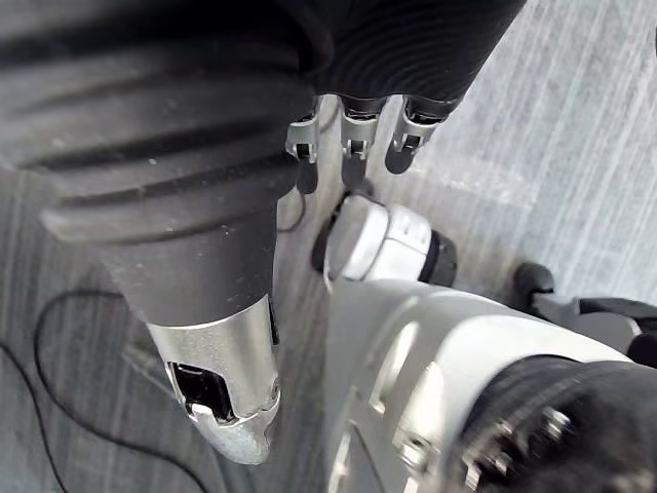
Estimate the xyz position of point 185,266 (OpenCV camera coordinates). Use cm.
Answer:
(-2.4, 0.2, 5.6)

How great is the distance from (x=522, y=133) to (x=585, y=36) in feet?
0.636

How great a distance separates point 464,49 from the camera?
79 millimetres

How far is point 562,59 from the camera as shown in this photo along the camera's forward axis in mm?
532

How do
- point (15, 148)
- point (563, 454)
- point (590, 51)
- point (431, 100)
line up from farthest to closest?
point (590, 51) → point (431, 100) → point (563, 454) → point (15, 148)

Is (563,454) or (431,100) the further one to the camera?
(431,100)

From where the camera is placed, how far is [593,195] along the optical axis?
55.5cm

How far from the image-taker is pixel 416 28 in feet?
0.228

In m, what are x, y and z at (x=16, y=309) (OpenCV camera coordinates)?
(-0.634, 0.108, 0.647)

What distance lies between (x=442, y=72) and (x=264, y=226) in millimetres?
71

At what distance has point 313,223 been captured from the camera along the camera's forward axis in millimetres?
584

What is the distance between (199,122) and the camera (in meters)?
0.044

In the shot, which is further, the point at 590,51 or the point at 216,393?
the point at 590,51

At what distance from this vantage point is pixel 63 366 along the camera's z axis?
2.137ft

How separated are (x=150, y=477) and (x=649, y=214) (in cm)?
111.1

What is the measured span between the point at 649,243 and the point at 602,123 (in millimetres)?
237

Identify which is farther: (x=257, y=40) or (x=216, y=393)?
(x=216, y=393)

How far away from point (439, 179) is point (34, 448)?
103.4 cm

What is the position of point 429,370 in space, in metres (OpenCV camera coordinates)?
(0.038, 0.039, 0.107)

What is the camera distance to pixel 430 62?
8.3 centimetres

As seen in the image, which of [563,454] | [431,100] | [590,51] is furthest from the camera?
[590,51]

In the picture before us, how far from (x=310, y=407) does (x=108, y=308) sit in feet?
1.485

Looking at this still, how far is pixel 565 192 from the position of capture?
21.95 inches
